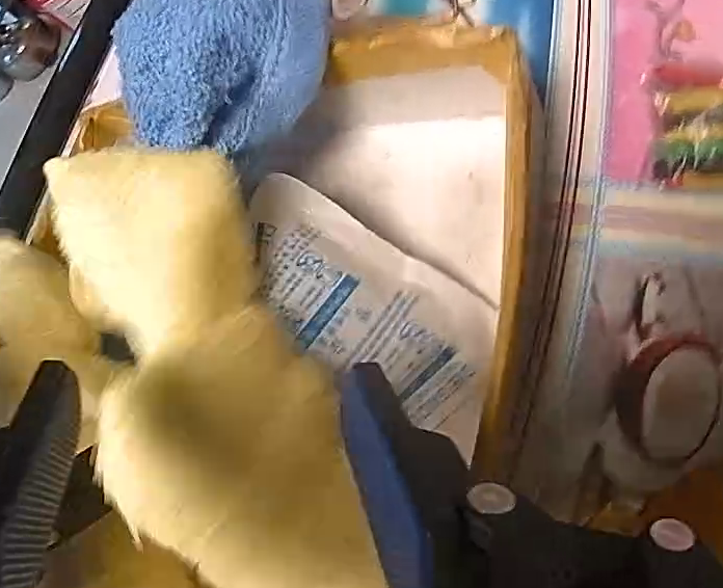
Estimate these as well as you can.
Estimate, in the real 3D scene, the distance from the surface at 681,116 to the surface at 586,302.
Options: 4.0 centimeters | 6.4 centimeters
6.4 centimeters
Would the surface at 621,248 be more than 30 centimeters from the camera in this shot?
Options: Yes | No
No
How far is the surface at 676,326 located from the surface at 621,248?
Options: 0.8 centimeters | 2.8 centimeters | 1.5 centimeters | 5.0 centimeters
2.8 centimeters
